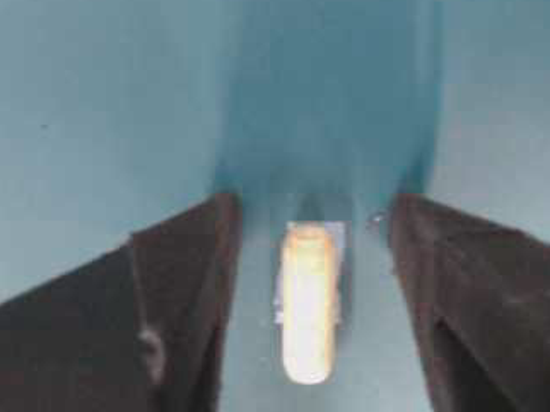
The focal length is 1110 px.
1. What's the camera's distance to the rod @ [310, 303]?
The camera is 0.158 m from the rod @ [310, 303].
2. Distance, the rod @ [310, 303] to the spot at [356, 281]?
0.011 m
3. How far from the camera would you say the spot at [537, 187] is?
About 0.163 m from the camera.
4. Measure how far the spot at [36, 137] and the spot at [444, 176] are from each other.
Somewhere around 0.059 m.
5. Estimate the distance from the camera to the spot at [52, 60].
The depth is 0.152 m.
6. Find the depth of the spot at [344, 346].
0.170 m or so.
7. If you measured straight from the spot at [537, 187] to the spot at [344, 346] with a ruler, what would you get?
Close to 0.037 m.
